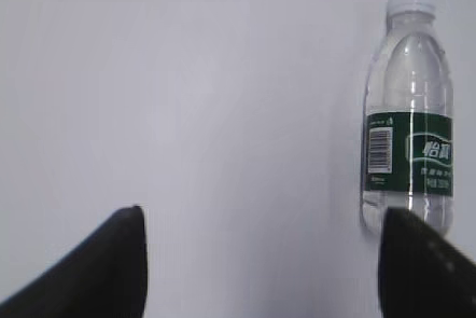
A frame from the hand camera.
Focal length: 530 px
Input: how far away is the bottle at x=409, y=124 from the camera in this shot
A rough figure will do.
Output: 36 cm
Input: What's the lateral misalignment of the bottle at x=409, y=124 relative to the jaws? A rough figure will do.
Output: Right by 10 cm
